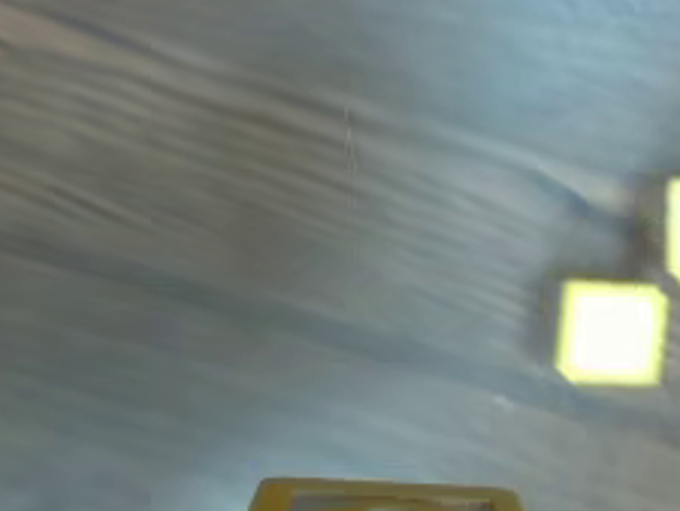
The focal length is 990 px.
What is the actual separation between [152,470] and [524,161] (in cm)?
16.7

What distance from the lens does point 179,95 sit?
322 mm

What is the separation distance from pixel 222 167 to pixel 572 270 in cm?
12.2

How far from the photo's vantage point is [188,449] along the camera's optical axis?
0.34 meters

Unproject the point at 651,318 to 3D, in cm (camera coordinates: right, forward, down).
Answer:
(9.7, 30.4, 2.0)

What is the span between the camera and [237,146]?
12.81 inches

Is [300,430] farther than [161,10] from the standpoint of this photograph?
Yes

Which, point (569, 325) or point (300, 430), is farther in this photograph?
point (300, 430)

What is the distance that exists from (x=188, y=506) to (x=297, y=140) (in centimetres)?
13.5

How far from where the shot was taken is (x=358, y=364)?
33.8 cm

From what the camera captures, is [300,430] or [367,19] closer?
[367,19]

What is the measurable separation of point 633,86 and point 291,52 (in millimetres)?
111

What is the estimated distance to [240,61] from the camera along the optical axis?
1.052 feet

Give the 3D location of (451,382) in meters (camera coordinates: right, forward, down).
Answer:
(0.039, 0.339, 0.044)

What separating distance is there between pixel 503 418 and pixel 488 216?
72 millimetres

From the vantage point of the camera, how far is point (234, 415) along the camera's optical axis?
1.118 feet

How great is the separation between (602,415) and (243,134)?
0.16 m

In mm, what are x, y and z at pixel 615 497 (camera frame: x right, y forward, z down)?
(99, 347, 87)

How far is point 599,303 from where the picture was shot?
30.3 centimetres

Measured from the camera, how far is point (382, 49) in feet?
1.05

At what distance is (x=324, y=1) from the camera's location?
1.042ft
